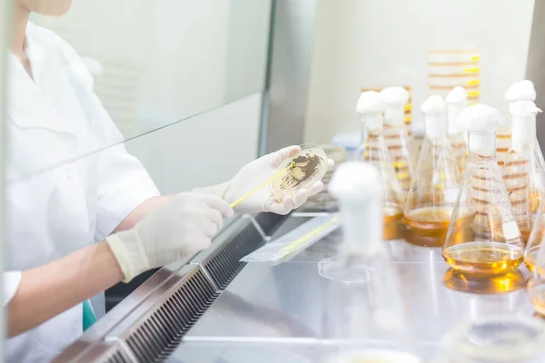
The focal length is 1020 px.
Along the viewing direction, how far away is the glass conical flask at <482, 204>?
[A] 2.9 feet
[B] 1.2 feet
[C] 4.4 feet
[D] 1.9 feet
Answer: C
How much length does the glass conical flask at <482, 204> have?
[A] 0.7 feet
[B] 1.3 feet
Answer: A
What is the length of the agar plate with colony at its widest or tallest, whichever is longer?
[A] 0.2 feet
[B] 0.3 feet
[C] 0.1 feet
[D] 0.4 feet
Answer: B
